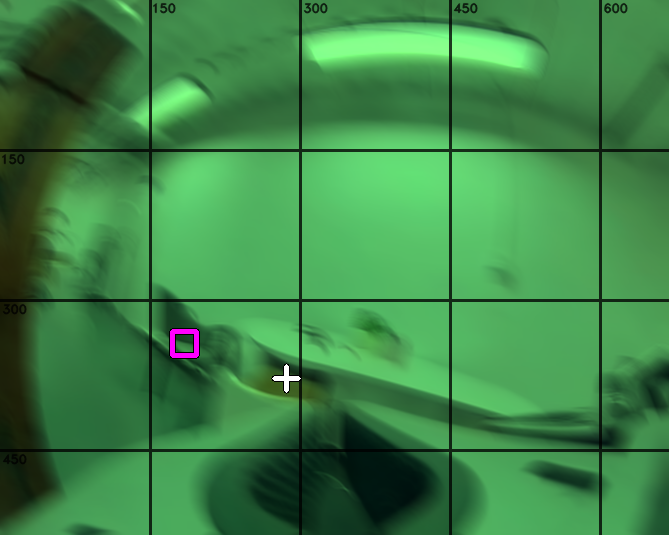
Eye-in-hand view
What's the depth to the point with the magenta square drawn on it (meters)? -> Around 1.01m.
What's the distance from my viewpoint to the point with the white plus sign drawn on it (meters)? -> Around 0.78m.
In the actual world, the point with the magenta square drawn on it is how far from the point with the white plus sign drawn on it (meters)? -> Around 0.67m.
